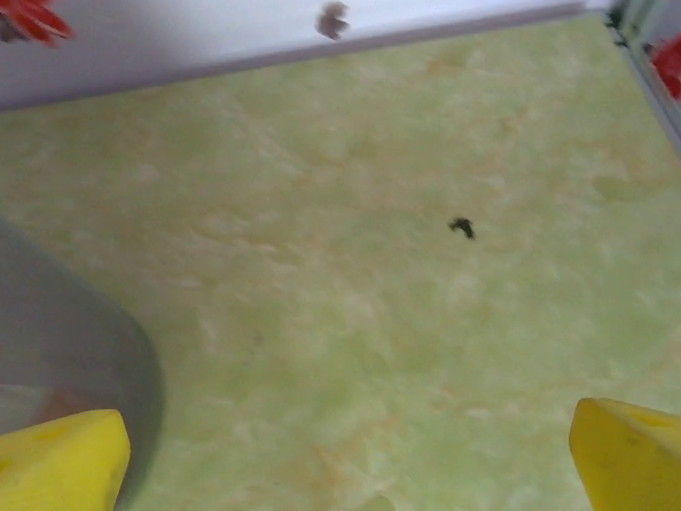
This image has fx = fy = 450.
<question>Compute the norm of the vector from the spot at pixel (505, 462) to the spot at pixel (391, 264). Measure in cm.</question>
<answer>It's about 15.7 cm.</answer>
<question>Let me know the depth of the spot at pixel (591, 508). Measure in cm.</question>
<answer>It's roughly 26.9 cm from the lens.</answer>
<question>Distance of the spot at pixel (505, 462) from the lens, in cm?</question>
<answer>Around 28.5 cm.</answer>
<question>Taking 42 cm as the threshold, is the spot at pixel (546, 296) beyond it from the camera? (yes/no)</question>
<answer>No.</answer>
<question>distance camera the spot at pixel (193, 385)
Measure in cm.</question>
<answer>Around 32.8 cm.</answer>
